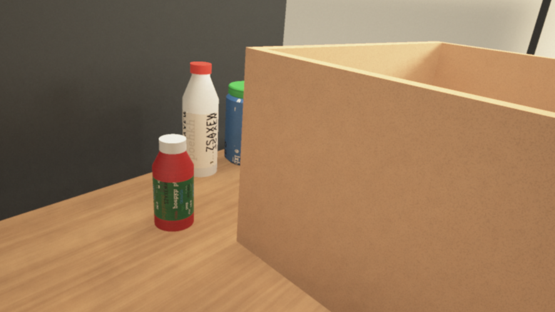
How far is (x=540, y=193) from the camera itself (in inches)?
8.81

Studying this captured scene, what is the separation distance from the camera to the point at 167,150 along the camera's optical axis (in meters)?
0.442

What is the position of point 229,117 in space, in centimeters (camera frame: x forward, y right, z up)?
(64.2, -7.8, 6.3)

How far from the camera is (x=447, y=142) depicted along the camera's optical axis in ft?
0.843

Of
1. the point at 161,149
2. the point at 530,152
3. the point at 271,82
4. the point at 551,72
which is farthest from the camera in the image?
the point at 551,72

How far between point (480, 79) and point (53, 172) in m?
0.669

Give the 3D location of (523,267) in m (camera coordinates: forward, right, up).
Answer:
(0.238, 0.147, -0.067)

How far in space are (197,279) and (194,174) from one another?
0.782ft

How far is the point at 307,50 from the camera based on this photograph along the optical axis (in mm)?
421

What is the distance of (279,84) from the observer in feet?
1.175

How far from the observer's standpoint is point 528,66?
548 millimetres

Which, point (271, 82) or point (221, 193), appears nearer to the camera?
point (271, 82)

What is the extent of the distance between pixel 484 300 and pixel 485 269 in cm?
2.2

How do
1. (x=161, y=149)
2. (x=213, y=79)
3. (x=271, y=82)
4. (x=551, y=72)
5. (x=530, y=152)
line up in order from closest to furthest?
(x=530, y=152) < (x=271, y=82) < (x=161, y=149) < (x=551, y=72) < (x=213, y=79)

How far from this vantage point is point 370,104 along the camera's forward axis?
0.293 meters

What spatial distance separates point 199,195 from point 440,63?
16.84 inches

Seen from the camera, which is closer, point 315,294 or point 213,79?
point 315,294

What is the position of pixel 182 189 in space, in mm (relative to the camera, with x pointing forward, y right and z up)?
(456, -109, -39)

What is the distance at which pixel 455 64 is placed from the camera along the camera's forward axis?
2.028 ft

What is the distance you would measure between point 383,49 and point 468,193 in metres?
0.313

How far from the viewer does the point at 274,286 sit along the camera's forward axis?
39.7cm

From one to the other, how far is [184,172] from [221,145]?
0.455 metres

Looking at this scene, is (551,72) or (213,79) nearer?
(551,72)
